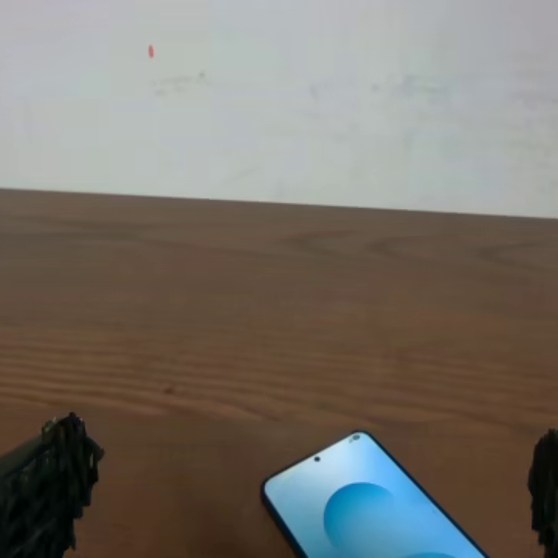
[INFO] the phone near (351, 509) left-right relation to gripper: Right
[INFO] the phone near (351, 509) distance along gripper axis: 4.3 inches
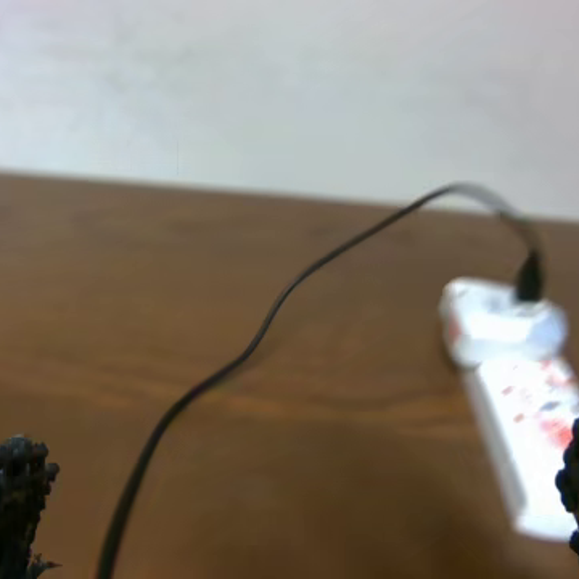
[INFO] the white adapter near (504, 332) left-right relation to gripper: Right
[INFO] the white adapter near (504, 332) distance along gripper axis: 8.4 inches
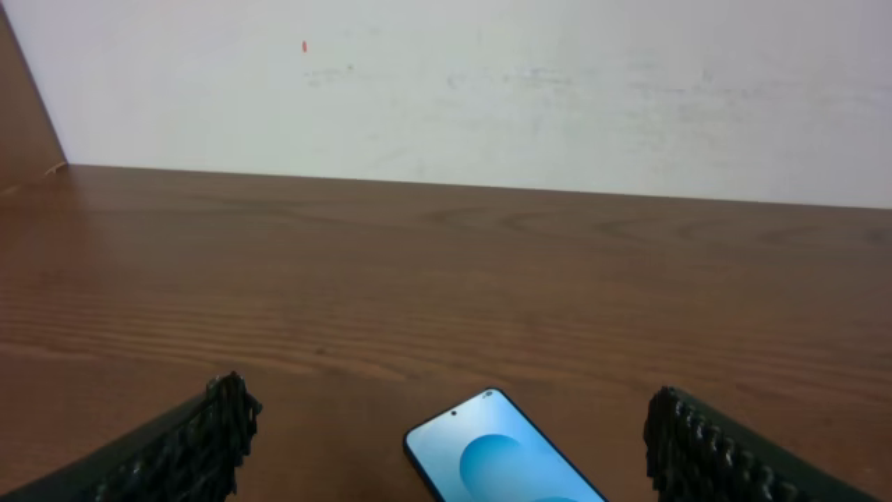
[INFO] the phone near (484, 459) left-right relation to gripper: Right
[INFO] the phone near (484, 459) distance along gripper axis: 4.3 inches
